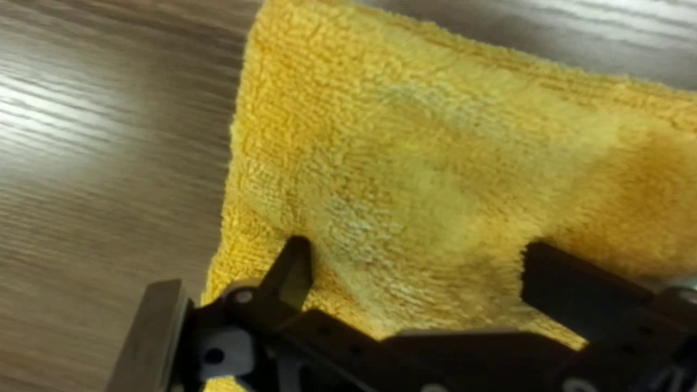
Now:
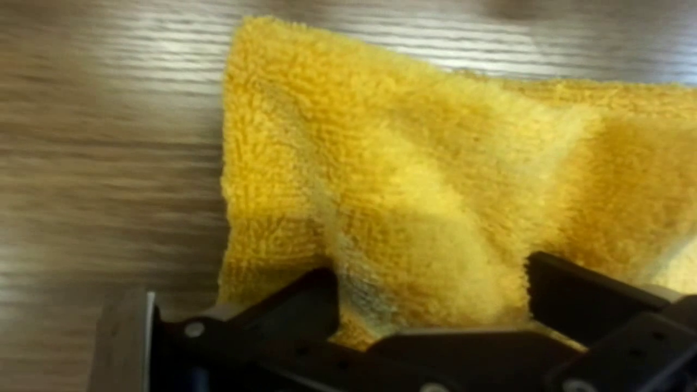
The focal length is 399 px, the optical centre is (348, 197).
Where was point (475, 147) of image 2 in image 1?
moved
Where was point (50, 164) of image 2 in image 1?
out of view
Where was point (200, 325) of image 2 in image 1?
on the gripper
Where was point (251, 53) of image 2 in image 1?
moved
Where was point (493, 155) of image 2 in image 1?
moved
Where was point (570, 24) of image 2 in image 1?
out of view
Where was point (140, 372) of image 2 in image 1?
on the gripper
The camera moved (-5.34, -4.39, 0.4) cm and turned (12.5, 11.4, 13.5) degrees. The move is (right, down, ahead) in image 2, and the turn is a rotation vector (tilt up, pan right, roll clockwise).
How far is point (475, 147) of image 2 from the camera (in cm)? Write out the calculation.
Match in image 1: it moved, so can't triangulate
Depth by eye ≈ 12.7 cm
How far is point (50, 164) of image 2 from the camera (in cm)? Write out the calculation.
Match in image 1: out of view, so can't triangulate
Depth by eye ≈ 13.6 cm
